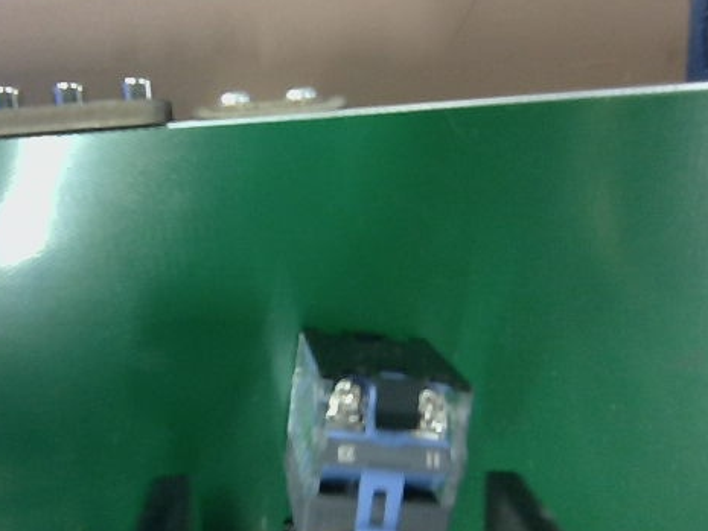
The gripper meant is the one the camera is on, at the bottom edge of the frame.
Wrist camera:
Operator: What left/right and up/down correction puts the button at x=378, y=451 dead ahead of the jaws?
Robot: In its own frame, the gripper should go toward the button at x=378, y=451 by 0.7 cm to the right and 2.2 cm up.
